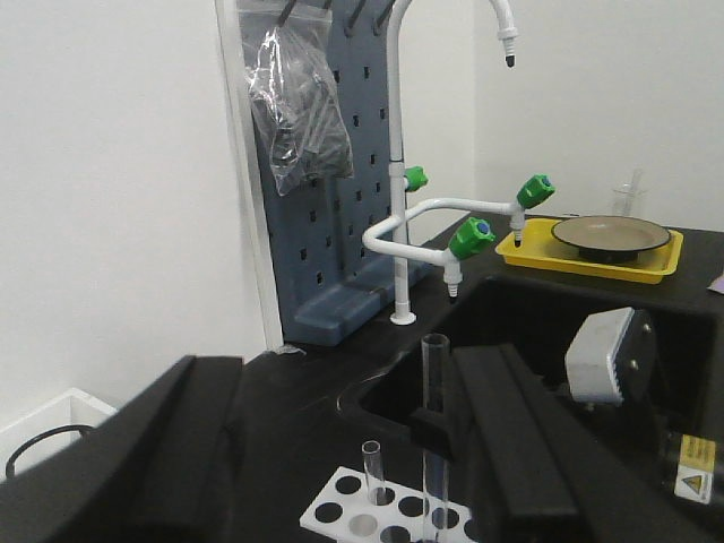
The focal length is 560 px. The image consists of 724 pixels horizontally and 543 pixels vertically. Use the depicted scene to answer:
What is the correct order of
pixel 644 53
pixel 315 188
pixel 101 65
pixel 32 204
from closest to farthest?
pixel 32 204
pixel 101 65
pixel 315 188
pixel 644 53

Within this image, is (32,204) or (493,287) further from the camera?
(493,287)

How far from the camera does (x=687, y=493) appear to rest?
289mm

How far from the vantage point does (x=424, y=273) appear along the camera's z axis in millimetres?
1151

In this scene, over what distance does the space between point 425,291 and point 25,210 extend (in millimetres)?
725

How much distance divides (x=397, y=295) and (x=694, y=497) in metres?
0.706

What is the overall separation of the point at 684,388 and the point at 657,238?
321 millimetres

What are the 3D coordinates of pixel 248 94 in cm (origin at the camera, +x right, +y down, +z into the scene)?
(-14.3, -21.9, 79.4)

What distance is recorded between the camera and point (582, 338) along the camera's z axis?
1.016 feet

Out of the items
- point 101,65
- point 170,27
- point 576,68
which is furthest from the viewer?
point 576,68

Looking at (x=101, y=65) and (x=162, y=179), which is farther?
(x=162, y=179)

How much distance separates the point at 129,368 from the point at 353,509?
0.391m

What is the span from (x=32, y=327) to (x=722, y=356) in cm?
92.1

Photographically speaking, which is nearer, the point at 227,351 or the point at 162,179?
the point at 162,179

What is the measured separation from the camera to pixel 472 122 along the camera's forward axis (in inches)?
58.99

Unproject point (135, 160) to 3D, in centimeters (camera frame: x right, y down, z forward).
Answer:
(-26.7, -11.0, 69.9)

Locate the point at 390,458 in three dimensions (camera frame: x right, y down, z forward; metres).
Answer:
(0.050, 0.254, 0.675)

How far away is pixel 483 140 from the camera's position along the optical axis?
150.2 cm

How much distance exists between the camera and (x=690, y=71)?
1195 millimetres

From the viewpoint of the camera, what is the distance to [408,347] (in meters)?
0.916

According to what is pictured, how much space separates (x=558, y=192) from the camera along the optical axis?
144.4cm

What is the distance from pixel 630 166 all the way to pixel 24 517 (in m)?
1.459

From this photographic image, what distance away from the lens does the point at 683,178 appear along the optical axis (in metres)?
1.274
